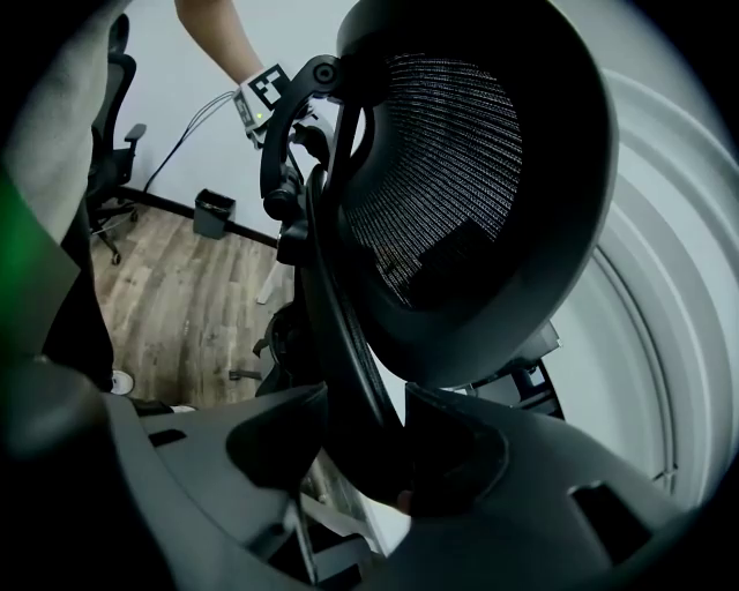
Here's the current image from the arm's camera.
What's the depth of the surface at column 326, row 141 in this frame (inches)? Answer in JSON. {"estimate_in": 9.0}
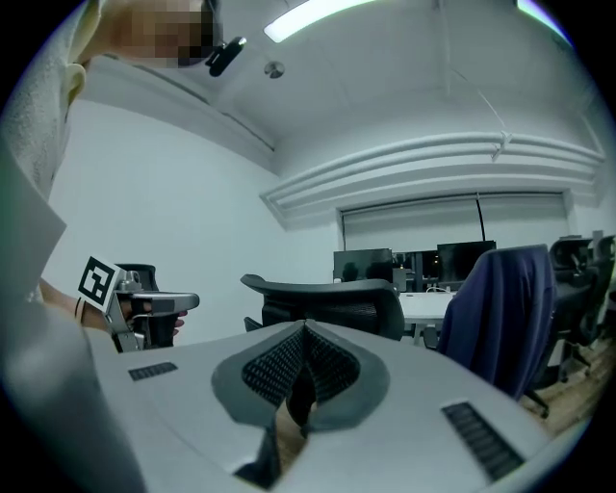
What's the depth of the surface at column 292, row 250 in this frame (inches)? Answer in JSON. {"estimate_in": 83.9}
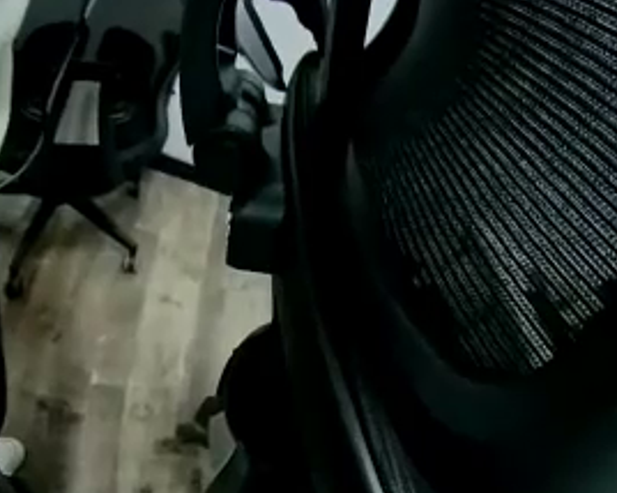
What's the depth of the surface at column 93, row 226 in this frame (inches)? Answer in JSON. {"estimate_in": 50.3}
